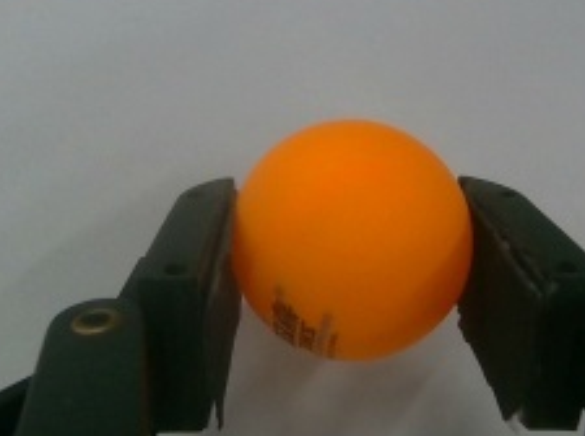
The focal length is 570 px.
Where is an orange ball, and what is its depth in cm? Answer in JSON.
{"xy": [349, 255], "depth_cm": 7.0}
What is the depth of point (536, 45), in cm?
18.3
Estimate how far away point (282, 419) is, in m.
0.113
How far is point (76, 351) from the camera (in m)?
0.062
